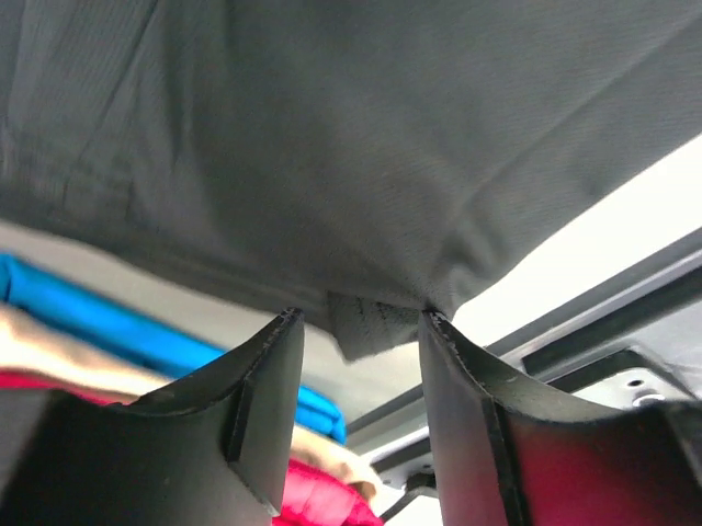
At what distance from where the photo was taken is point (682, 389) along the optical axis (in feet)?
0.709

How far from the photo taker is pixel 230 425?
0.071 metres

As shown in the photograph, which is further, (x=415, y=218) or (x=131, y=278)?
(x=131, y=278)

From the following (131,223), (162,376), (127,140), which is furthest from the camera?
(162,376)

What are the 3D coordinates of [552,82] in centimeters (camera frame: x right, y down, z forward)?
(5.1, -4.7, 11.0)

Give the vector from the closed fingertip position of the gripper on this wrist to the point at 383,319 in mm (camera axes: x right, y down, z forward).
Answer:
(10, 3, 21)

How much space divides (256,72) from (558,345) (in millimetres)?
185

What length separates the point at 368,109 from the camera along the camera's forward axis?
0.116 metres

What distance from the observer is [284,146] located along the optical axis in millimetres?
125

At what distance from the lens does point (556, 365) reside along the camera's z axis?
0.210 metres

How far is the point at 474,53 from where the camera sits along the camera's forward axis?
105 millimetres

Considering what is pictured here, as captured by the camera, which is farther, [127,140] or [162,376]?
[162,376]

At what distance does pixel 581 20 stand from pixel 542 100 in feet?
0.064

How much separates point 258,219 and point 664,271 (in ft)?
0.530

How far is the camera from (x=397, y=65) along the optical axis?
0.108 m

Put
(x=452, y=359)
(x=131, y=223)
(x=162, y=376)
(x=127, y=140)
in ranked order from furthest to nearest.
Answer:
(x=162, y=376) > (x=131, y=223) > (x=127, y=140) > (x=452, y=359)

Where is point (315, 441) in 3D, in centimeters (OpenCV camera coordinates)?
(-2.0, 8.6, 20.6)

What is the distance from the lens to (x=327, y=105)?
0.378 ft

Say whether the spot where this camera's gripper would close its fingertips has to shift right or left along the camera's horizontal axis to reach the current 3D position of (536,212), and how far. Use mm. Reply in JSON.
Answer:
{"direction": "right", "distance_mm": 57}

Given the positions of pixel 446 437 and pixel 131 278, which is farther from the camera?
pixel 131 278

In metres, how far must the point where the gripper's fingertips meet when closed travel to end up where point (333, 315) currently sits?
0.028

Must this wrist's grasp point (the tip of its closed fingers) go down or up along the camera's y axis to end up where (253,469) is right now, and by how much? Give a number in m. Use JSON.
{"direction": "down", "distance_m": 0.022}

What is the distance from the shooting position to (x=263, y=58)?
0.352 ft

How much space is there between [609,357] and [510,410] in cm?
17.6

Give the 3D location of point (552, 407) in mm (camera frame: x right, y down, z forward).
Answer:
(30, 22, 65)

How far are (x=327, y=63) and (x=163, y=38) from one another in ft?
0.134
